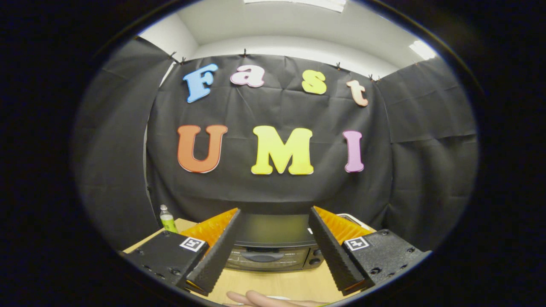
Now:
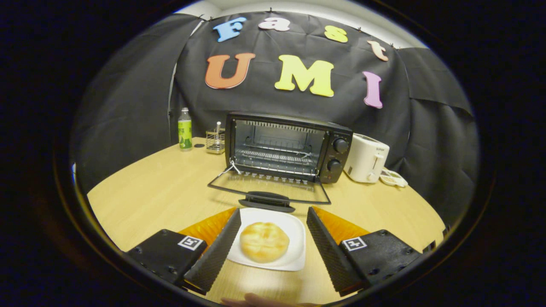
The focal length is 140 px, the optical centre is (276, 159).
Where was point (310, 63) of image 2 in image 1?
[287, 135]
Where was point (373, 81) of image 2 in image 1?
[353, 141]
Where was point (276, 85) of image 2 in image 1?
[253, 169]
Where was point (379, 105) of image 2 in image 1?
[361, 168]
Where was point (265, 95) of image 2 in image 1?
[242, 181]
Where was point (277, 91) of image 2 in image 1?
[254, 176]
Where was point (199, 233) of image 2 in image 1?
on the gripper
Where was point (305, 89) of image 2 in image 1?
[284, 171]
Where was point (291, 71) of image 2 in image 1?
[267, 149]
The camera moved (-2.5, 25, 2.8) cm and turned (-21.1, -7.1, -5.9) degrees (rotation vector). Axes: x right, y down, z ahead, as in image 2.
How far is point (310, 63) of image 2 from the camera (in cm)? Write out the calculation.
Same point in image 1: (287, 135)
Lens distortion: too large to triangulate
Depth by eye: about 63.0 cm
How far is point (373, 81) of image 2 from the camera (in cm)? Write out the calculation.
Same point in image 1: (353, 141)
Lens distortion: too large to triangulate
Depth by eye: about 61.1 cm
